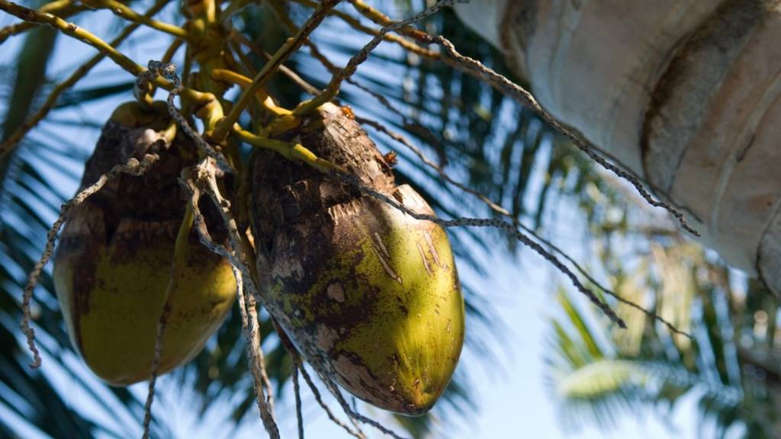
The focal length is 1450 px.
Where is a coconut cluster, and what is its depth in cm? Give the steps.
Pixel: (301, 251)
Opposite edges: (64, 232), (461, 298)
Apparent size = √((461 - 64)² + (298 - 232)²) = 402 px
Physical size ≈ 30.3 cm
Depth = focal length · physical size / apparent size = 1450 · 30.3 / 402 = 109.3 cm
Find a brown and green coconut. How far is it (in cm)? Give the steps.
Pixel: (358, 269)
Opposite edges: (290, 132), (425, 409)
Apparent size = √((425 - 290)² + (409 - 132)²) = 308 px
Physical size ≈ 22.3 cm
Depth = focal length · physical size / apparent size = 1450 · 22.3 / 308 = 105.0 cm
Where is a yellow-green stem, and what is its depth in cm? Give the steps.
Pixel: (287, 150)
Opposite edges: (233, 130), (342, 169)
Apparent size = √((342 - 233)² + (169 - 130)²) = 116 px
Physical size ≈ 8.6 cm
Depth = focal length · physical size / apparent size = 1450 · 8.6 / 116 = 107.5 cm
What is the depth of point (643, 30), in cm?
117.4
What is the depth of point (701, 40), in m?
1.153
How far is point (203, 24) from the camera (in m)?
1.234
